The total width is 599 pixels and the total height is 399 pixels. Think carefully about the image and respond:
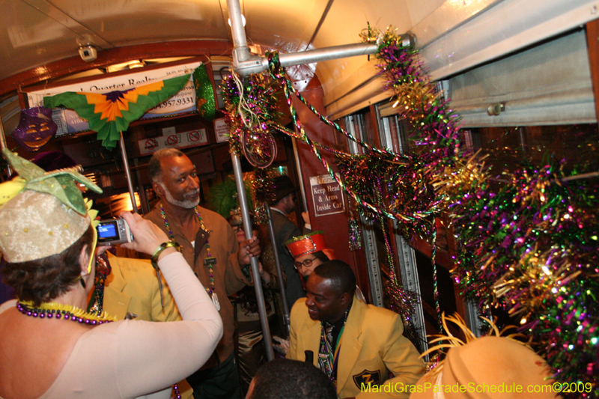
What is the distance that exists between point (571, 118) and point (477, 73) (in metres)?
0.51

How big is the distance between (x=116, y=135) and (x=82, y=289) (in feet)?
7.35

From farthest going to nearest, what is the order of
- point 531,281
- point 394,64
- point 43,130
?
point 43,130
point 394,64
point 531,281

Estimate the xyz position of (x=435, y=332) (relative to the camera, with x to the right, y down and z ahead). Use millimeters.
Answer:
(943, 925, 2633)

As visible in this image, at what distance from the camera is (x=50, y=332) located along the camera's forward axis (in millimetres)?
1165

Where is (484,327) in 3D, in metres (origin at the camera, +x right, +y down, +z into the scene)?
(0.81, 0.56, 1.66)

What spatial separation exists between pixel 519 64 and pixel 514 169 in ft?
1.06

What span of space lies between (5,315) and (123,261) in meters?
0.71

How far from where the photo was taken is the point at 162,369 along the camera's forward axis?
120 cm

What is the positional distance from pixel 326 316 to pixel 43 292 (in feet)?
4.91

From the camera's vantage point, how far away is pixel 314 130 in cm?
399

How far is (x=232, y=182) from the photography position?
4.95 metres

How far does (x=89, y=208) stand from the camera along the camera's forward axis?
140cm

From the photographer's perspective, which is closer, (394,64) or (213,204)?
(394,64)

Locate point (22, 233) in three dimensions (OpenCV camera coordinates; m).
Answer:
(-0.83, 0.10, 1.13)

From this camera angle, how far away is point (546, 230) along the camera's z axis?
843 millimetres

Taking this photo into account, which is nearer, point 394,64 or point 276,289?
point 394,64

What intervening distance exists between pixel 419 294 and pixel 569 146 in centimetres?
203

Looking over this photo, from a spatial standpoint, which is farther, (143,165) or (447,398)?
(143,165)

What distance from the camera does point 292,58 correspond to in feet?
4.80

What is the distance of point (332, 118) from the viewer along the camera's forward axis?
381cm

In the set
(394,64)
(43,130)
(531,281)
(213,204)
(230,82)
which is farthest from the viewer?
(213,204)

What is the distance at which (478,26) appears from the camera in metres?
1.16
